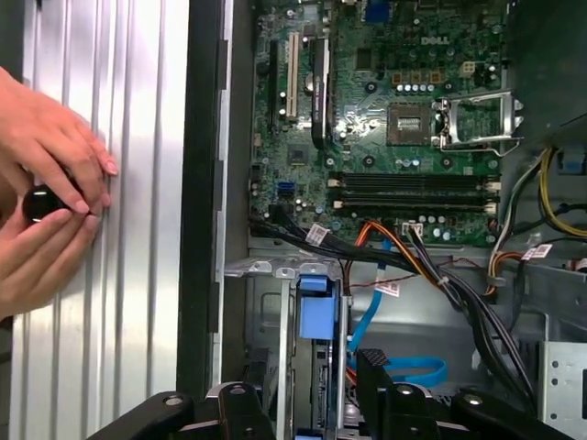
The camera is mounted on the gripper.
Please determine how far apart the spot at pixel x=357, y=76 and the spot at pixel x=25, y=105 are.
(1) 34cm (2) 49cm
(1)
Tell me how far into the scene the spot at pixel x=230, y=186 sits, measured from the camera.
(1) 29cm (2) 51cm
(1)
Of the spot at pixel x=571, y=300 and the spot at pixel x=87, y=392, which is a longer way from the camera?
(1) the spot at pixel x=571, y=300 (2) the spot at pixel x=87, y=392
(2)
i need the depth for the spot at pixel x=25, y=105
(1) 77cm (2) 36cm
(2)
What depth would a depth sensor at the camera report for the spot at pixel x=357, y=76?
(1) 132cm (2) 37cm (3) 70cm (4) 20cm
(2)
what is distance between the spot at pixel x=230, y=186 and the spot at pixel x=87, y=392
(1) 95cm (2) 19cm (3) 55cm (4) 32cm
(4)
